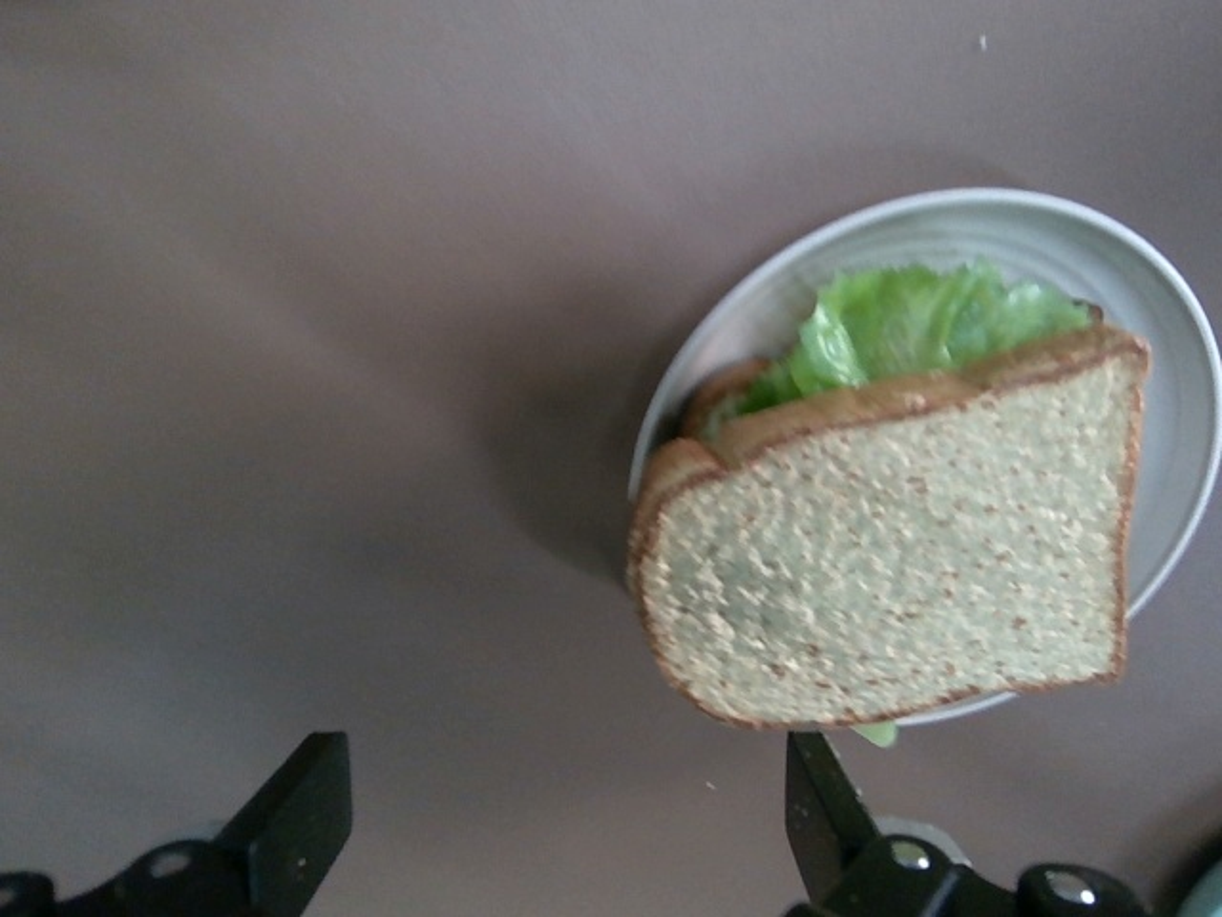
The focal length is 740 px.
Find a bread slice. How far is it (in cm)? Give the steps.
Pixel: (888, 549)
Opposite edges: (630, 587), (1132, 496)
Size in pixels = sqrt((1132 - 630)**2 + (587 - 496)**2) = 510 px
Actual size ~ 13.7 cm
Distance = focal length * actual size / size in pixels = 740 * 13.7 / 510 = 19.9 cm
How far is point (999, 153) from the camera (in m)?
0.227
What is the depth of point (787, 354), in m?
0.240
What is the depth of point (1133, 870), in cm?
37.0
